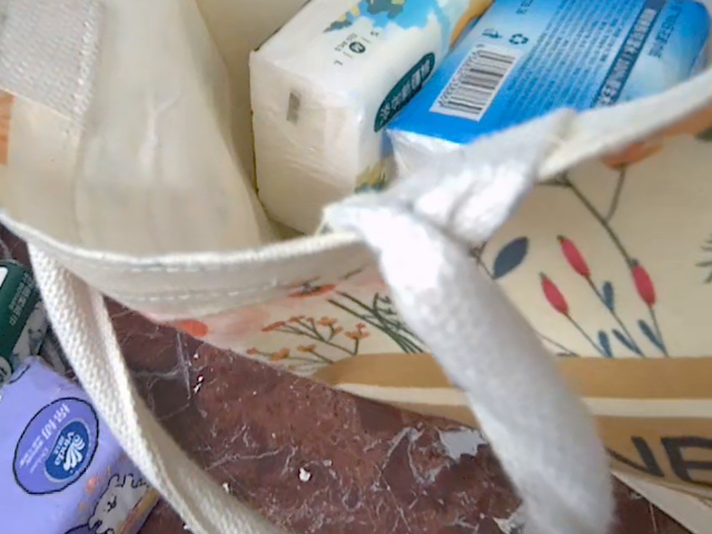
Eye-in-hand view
### How far into the scene is the spot at pixel (265, 506), counting from the camera?
a) 0.15 m
b) 0.24 m
c) 0.61 m
d) 0.39 m
d

### I'd like the distance from the camera to the spot at pixel (214, 108).
a) 0.57 m
b) 0.28 m
c) 0.14 m
b

### Distance of the spot at pixel (61, 175) from the lens?
a) 0.05 m
b) 0.19 m
c) 0.12 m
d) 0.08 m
b

### What's the camera's distance to the spot at pixel (257, 460)?
a) 0.23 m
b) 0.13 m
c) 0.40 m
c

### Find the distance between the spot at pixel (214, 108) and the spot at pixel (391, 218).
a) 0.20 m
b) 0.10 m
a

